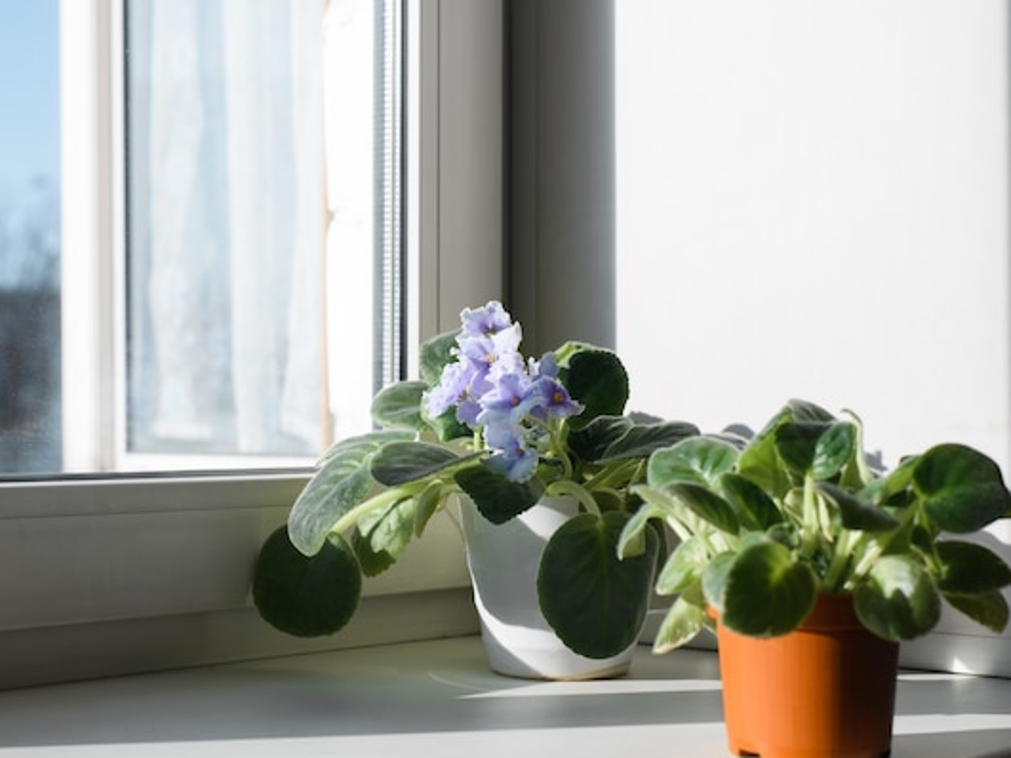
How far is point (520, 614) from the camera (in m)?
1.101
